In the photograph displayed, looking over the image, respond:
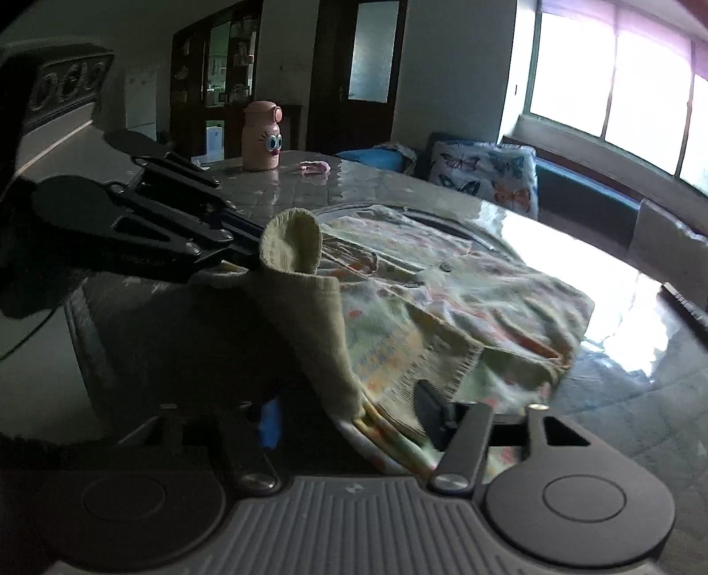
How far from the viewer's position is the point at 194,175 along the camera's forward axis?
0.588 ft

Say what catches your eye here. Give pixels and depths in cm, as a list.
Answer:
- pink bottle (261, 138): 59.9 cm
- hem (305, 300): 14.5 cm

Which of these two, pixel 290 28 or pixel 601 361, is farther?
pixel 290 28

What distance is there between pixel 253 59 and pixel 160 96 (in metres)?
1.778

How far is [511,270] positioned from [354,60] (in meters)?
2.915

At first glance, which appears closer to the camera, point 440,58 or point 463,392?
point 463,392

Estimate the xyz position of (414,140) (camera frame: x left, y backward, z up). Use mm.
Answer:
(-413, -2067, 1164)

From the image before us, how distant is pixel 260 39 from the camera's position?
2374 mm

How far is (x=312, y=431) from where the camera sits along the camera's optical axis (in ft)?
0.565

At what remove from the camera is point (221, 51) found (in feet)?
9.678

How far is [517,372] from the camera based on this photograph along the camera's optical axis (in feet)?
0.686

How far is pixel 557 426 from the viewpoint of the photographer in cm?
7.4

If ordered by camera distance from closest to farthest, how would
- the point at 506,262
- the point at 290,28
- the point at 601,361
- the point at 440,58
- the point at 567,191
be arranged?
the point at 601,361
the point at 506,262
the point at 567,191
the point at 440,58
the point at 290,28

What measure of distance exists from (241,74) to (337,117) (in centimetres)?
145.5

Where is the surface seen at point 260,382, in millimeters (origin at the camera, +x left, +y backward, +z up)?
(60, -197, -48)

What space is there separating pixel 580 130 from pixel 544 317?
103.75 inches

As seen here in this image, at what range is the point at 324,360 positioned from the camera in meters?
0.154

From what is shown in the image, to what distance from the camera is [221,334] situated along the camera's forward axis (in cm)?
22.8
